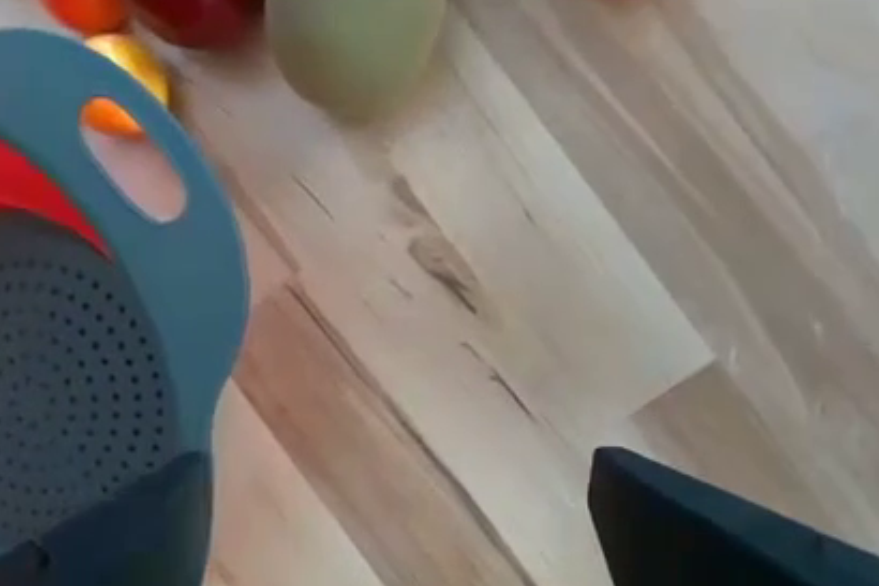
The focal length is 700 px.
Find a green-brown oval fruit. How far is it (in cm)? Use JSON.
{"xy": [356, 18], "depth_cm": 18.1}
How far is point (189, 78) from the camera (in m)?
0.237
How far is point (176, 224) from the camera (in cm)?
15.7
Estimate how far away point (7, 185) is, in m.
0.212
